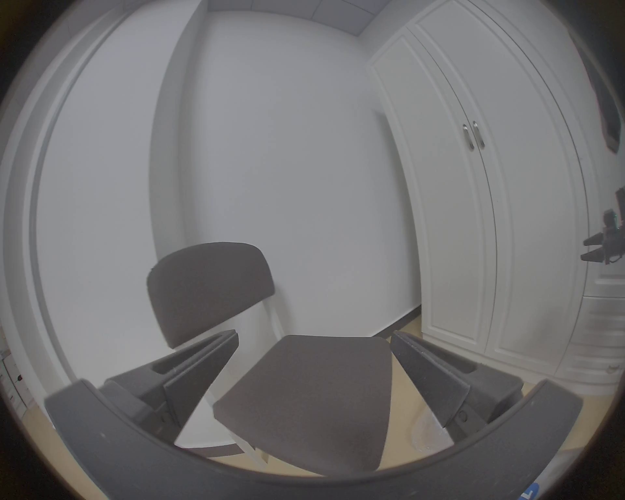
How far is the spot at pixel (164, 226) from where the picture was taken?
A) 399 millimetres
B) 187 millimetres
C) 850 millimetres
A) 399 millimetres
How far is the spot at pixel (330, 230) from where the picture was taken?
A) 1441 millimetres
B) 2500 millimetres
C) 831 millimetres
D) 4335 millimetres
C) 831 millimetres
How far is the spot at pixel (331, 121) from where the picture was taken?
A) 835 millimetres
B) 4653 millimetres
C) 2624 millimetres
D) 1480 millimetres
A) 835 millimetres
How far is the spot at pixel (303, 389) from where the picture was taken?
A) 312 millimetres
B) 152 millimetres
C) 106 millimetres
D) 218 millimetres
A) 312 millimetres
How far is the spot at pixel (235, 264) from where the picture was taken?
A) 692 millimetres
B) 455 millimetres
B) 455 millimetres
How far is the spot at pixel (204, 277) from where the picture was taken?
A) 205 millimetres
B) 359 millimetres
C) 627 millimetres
B) 359 millimetres
